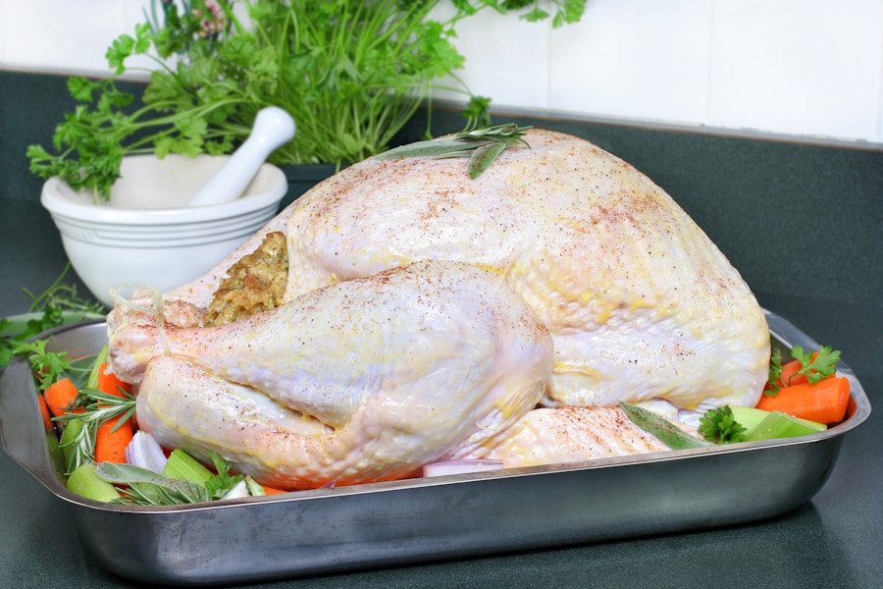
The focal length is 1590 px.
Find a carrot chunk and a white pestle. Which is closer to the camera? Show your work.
Carrot chunk: at (811, 400), depth ≈ 82.9 cm
White pestle: at (246, 158), depth ≈ 105.5 cm
Comparison: 82.9 < 105.5
Answer: carrot chunk
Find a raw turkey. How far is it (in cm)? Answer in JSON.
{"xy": [496, 228], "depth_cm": 81.2}
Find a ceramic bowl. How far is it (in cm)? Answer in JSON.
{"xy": [156, 222], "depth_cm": 99.6}
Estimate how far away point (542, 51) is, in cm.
116.7
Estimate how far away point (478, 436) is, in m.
0.796
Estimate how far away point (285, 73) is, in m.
1.098
